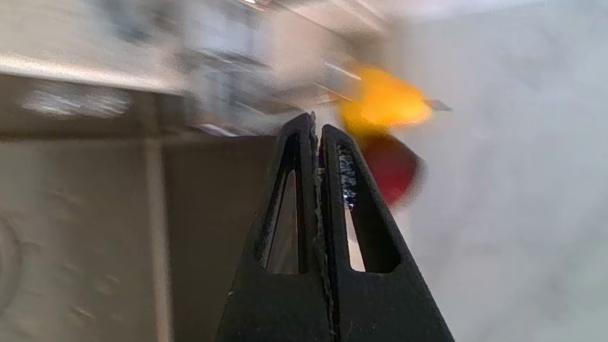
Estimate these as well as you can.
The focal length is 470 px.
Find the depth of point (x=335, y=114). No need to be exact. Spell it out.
Fifty-two centimetres
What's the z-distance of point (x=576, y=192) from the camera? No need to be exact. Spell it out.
Fifty centimetres
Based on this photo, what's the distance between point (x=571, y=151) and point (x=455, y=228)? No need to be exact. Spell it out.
Fourteen centimetres
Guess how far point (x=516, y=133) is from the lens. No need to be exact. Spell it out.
Fifty-two centimetres
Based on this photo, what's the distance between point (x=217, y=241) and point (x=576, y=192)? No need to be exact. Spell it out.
Thirty-eight centimetres
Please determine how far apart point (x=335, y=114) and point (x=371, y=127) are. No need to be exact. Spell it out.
Four centimetres
